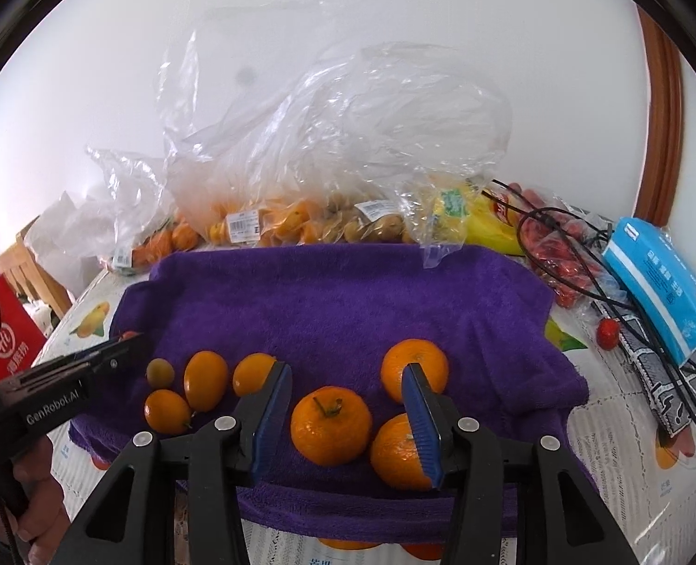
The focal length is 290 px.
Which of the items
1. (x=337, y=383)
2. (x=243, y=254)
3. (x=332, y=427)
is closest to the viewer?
(x=332, y=427)

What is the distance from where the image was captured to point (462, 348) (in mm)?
190

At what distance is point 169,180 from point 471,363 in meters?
0.281

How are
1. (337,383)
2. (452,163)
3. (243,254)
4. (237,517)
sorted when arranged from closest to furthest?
(237,517)
(337,383)
(452,163)
(243,254)

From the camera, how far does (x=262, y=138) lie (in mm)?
231

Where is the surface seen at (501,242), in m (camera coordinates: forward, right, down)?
(0.266, 0.159, -0.043)

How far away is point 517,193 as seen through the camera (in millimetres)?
316

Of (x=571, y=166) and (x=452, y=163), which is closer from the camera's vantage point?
(x=452, y=163)

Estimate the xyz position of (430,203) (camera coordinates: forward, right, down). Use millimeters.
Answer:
(205, 62, -60)

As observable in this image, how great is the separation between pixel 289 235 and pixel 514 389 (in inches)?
10.36

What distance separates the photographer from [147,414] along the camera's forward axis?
136mm

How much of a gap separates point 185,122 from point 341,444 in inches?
8.28

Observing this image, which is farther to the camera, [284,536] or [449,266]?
[449,266]

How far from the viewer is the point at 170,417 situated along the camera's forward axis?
5.46 inches

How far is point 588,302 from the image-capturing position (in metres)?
0.198

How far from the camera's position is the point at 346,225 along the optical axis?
301 millimetres

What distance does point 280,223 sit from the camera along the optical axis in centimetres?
30.9

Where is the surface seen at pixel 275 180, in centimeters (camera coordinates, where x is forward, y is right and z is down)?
(27.7, -7.5, -10.6)

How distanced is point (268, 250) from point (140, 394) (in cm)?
17.7

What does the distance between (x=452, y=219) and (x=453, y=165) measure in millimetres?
66

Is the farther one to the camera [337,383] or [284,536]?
[337,383]

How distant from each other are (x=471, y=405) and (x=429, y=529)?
8.7cm

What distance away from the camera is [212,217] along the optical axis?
331mm
